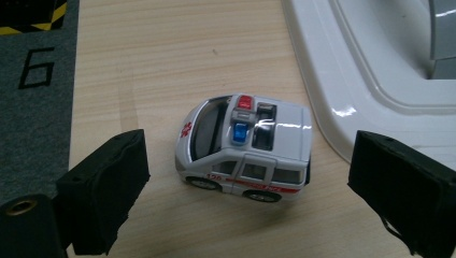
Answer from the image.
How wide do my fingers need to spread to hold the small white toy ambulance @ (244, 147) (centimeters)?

Around 5.6 centimeters.

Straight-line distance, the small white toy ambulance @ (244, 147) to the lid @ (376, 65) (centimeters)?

Around 11.9 centimeters.

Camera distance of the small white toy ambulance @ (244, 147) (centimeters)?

Around 8.9 centimeters.

